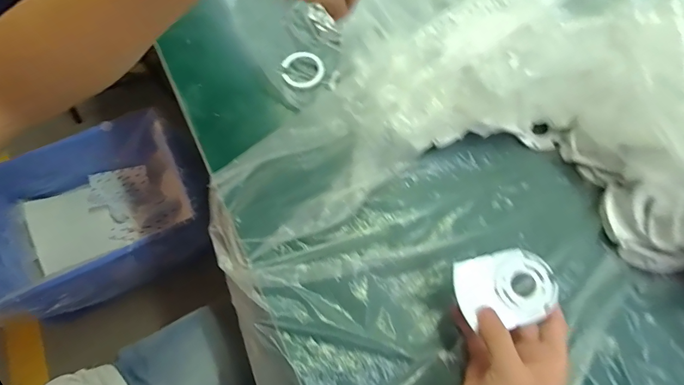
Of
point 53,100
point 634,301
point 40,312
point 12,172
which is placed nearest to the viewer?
point 53,100

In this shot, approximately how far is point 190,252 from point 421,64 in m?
0.953

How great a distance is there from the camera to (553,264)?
1.304ft

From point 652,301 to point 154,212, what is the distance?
3.943ft

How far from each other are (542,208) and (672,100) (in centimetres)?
14.2

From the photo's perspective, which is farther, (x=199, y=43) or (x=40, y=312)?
(x=40, y=312)

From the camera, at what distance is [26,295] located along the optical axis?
92.0cm

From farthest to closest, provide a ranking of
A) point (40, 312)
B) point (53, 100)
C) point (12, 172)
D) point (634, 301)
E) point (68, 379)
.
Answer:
point (12, 172) > point (40, 312) > point (68, 379) > point (634, 301) > point (53, 100)

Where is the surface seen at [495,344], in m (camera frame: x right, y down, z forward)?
(0.116, 0.115, 0.310)

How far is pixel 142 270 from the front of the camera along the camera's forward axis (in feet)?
3.492

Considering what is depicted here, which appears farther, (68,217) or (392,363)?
(68,217)

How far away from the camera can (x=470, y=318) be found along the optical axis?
328 millimetres

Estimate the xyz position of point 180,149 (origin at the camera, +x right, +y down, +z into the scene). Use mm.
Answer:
(-470, -126, 1123)

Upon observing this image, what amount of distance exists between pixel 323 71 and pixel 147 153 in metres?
1.034

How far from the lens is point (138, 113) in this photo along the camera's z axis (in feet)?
3.779

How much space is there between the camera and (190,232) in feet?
3.494

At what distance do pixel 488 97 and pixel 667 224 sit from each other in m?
0.199

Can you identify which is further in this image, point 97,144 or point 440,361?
point 97,144

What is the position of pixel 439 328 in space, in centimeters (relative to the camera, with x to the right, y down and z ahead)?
(8.9, 12.4, 37.2)

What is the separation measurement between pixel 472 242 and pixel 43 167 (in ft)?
4.182

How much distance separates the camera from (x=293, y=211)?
0.400m

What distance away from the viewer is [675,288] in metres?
0.395

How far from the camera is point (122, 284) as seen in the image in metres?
1.061
